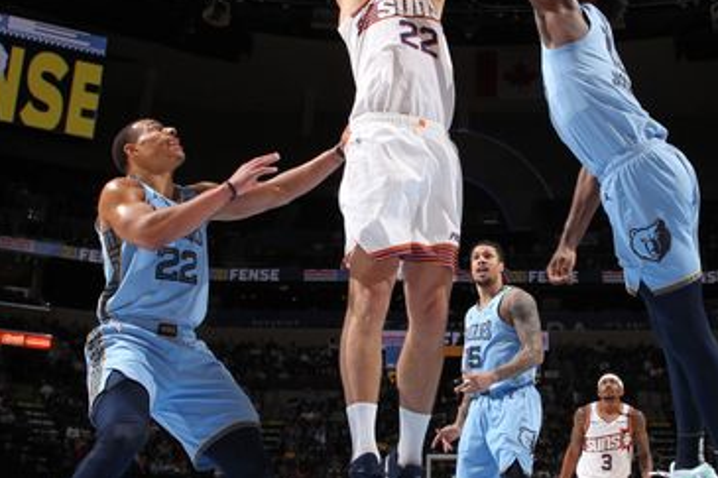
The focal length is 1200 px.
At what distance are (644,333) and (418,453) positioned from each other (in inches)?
1211

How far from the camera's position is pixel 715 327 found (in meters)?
33.8

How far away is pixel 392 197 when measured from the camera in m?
5.00

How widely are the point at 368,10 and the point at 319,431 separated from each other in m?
26.0

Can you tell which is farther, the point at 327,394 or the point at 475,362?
the point at 327,394

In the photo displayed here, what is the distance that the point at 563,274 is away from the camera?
6.25 m

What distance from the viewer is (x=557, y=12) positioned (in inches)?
211

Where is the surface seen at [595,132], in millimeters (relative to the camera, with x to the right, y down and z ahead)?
(1075, -482, 5390)

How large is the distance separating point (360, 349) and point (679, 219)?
4.89 feet

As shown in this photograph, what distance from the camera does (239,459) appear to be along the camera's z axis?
558cm

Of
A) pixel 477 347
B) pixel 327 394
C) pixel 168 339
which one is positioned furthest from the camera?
pixel 327 394

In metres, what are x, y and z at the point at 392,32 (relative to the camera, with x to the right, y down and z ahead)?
(0.15, -0.93, 5.36)

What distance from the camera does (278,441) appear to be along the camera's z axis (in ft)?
104

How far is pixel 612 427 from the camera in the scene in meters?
9.90

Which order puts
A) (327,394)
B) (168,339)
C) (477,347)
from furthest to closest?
(327,394)
(477,347)
(168,339)

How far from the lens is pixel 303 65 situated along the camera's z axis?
34.6m

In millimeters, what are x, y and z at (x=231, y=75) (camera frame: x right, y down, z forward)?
(-3694, -4766, 35347)

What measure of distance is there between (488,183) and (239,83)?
7.94 metres

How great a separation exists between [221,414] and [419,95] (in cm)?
170

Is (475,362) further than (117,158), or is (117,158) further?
(475,362)

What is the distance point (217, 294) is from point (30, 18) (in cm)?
1087

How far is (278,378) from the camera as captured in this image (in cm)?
3326
